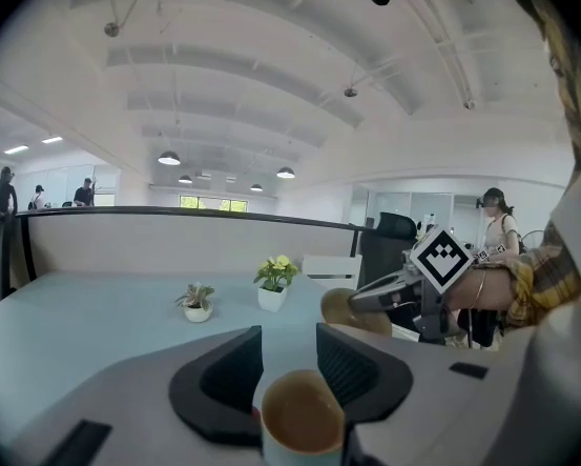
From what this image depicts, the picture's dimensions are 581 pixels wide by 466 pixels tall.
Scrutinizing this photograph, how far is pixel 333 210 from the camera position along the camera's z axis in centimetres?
429.7

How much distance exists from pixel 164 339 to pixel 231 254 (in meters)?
0.440

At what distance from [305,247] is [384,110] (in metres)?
3.738

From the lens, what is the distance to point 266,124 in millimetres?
3604

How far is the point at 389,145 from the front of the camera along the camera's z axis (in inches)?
111.30

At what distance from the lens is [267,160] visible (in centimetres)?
511.6

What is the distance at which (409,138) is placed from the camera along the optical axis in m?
2.455

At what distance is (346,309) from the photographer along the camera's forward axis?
247 millimetres

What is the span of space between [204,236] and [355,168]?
3875mm

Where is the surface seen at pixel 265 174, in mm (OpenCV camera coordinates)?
(-900, -2128, 5521)

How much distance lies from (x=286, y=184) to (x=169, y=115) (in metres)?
3.992

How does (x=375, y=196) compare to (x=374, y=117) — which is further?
(x=375, y=196)

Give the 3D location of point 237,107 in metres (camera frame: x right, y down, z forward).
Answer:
(-1.176, -2.862, 3.021)

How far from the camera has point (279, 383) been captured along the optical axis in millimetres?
155

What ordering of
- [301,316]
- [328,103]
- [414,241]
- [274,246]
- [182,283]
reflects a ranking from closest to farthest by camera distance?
[301,316]
[182,283]
[274,246]
[414,241]
[328,103]

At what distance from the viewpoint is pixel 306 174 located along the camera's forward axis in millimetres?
4968

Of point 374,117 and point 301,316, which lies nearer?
point 301,316

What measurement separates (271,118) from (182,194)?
3549mm

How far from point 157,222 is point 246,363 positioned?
2.112 ft

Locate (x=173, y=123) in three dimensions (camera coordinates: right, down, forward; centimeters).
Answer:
(-284.4, -274.8, 298.0)

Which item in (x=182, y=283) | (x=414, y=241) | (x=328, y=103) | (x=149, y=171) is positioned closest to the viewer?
(x=182, y=283)

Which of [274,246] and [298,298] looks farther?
[274,246]

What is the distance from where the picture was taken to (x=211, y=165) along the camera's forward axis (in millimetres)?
4796
